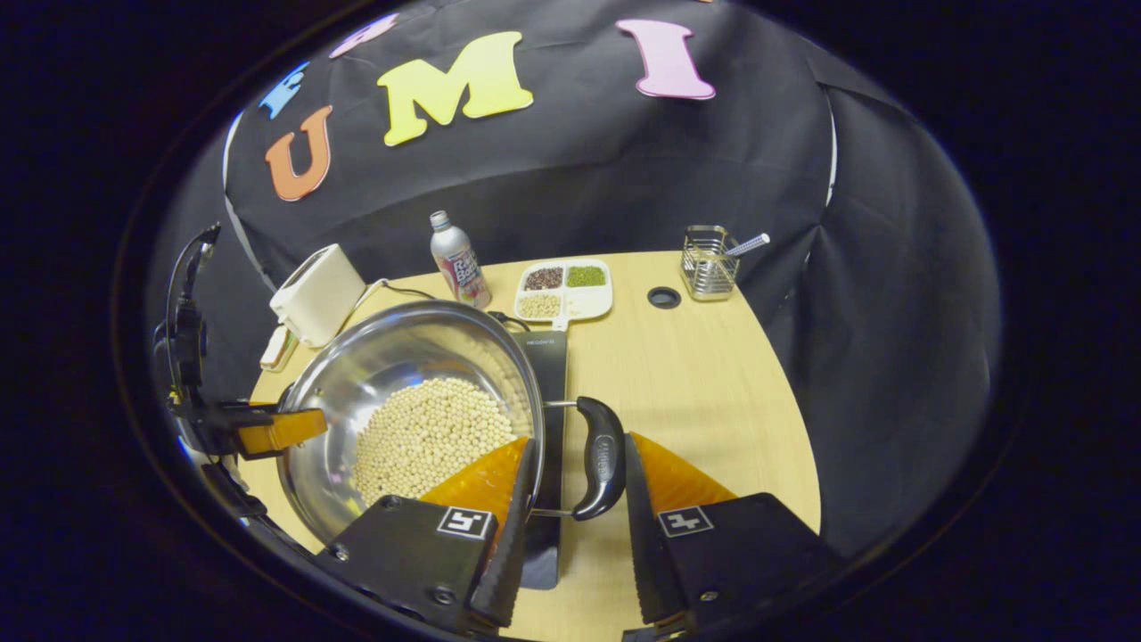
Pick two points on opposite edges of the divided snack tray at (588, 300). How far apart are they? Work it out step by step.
True span ≈ 16.3 cm
Edges: (515, 297), (611, 291)
Span in pixels = √((611 - 515)² + (297 - 291)²) = 96 px
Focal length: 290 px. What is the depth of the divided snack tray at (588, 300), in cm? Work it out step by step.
Distance from the camera = focal length · true span / span in pixels = 290 · 16.3 / 96 = 49.2 cm
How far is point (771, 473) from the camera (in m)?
0.221
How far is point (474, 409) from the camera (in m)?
0.225
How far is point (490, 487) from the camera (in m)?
0.094
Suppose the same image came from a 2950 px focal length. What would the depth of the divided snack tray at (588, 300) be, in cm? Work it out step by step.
Distance from the camera = focal length · true span / span in pixels = 2950 · 16.3 / 96 = 500.9 cm
